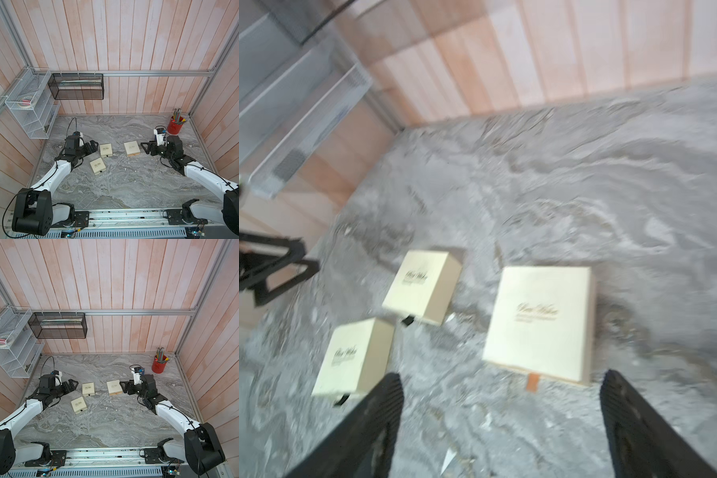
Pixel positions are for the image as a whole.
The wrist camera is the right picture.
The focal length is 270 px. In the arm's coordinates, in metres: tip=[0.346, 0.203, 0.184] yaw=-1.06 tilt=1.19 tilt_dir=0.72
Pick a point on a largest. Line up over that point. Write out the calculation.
Largest: at (541, 322)
Where the gripper would land: (602, 433)
Gap right in the picture ≈ -0.031 m
Gap up in the picture ≈ 0.076 m
Picture right, in the arm's axes = (cos(yaw), sin(yaw)) = (cos(-1.06), sin(-1.06)) = (0.489, -0.872)
Picture up, in the arm's axes = (-sin(yaw), cos(yaw)) = (0.872, 0.489)
Move = gap right · picture right + gap up · picture up = -0.031 · (0.489, -0.872) + 0.076 · (0.872, 0.489) = (0.051, 0.064) m
Goal = tip + move = (0.346, 0.203) + (0.051, 0.064) = (0.397, 0.267) m
Length of the move = √(0.051² + 0.064²) = 0.082 m
Lined up before the move (within 0.02 m)? 0.082 ≥ 0.02, so no
